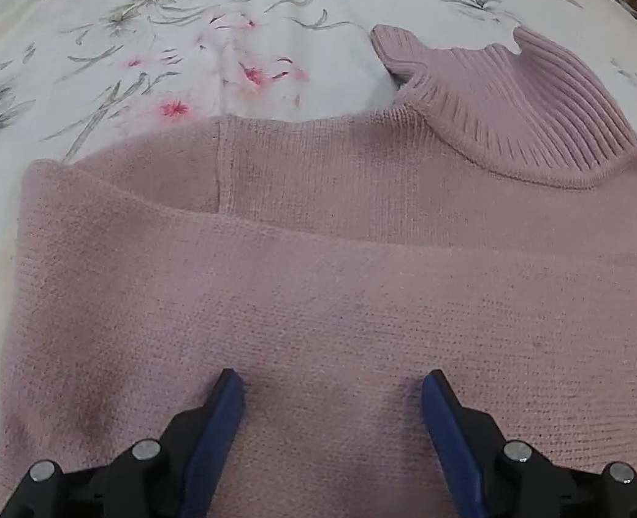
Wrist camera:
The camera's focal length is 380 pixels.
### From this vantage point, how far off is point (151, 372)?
Depth: 10.8 cm.

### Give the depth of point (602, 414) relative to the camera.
Approximately 10.5 cm.

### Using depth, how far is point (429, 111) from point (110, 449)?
roughly 18.2 cm

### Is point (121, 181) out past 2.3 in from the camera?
Yep.

